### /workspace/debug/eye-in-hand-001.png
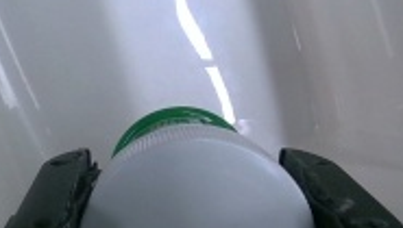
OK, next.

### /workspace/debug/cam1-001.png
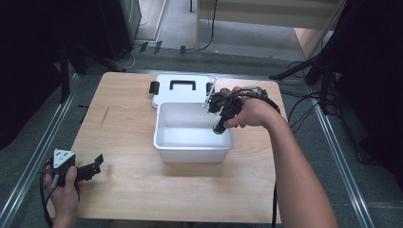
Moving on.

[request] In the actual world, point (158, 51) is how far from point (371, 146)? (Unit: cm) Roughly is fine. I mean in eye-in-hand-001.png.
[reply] 12 cm
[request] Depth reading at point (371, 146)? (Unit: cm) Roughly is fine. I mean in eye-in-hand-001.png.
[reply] 25 cm
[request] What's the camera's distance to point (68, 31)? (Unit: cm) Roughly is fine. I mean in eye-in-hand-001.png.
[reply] 22 cm
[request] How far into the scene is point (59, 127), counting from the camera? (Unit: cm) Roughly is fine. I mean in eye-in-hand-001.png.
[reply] 22 cm
